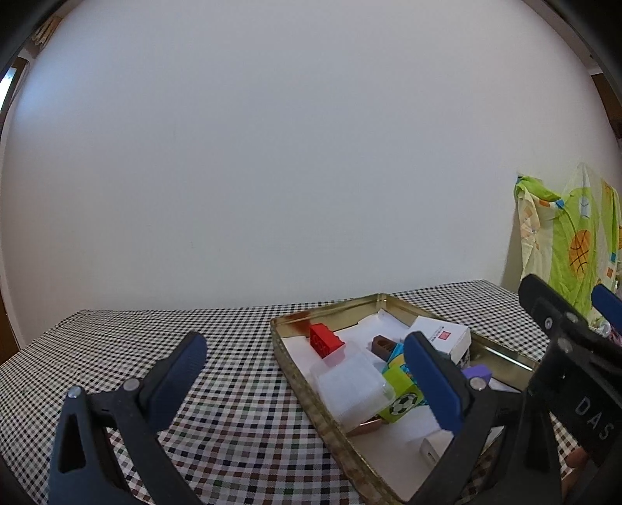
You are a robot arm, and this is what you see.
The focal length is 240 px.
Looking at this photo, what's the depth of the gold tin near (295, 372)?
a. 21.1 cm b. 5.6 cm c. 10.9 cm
a. 21.1 cm
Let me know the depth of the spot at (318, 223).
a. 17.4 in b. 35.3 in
a. 17.4 in
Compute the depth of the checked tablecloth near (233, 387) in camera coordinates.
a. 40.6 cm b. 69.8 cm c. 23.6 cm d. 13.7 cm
c. 23.6 cm
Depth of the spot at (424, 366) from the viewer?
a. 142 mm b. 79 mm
b. 79 mm
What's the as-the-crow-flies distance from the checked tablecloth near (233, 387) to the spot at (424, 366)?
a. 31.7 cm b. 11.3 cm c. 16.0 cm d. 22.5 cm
d. 22.5 cm
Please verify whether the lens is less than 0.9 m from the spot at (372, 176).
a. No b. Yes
b. Yes
